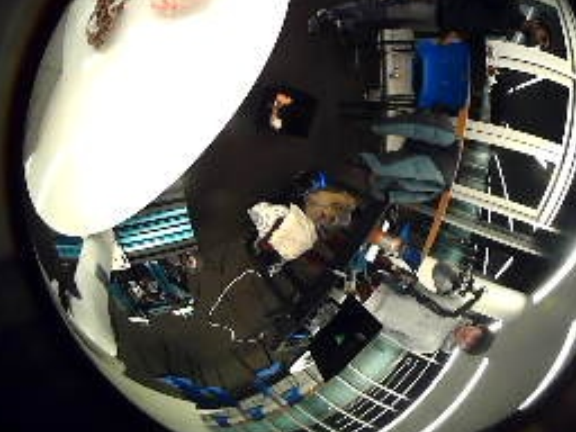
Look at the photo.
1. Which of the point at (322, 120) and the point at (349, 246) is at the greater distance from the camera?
The point at (322, 120).
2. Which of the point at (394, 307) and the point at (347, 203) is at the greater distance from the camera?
The point at (347, 203).
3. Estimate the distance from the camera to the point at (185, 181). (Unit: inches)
Approx. 39.1 inches.
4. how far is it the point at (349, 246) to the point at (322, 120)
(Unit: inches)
Approx. 43.2 inches.
